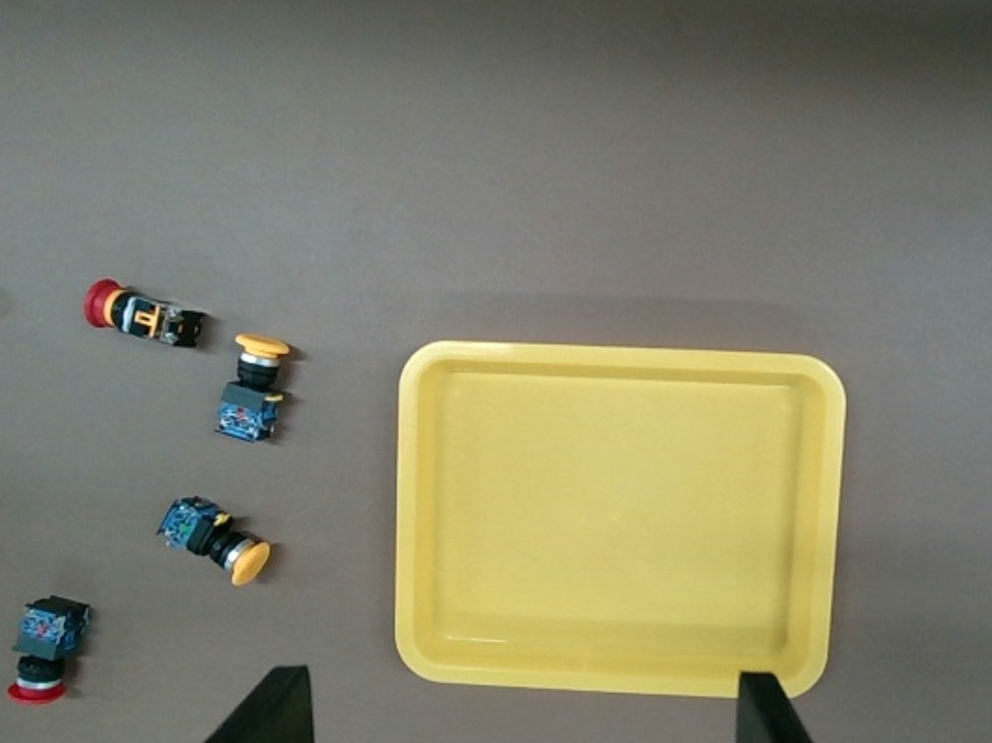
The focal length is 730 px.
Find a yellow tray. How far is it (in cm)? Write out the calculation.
Pixel: (620, 511)
Endpoints: (399, 509), (834, 529)
Apparent size = √((834 - 399)² + (529 - 509)²) = 435 px
Physical size ≈ 33.1 cm
Distance from the camera = focal length × physical size / apparent size = 730 × 33.1 / 435 = 55.5 cm
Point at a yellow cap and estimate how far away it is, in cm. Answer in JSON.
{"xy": [246, 568], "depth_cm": 56.0}
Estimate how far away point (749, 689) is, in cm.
13.9
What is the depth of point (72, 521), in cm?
59.4
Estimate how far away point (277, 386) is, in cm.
57.8
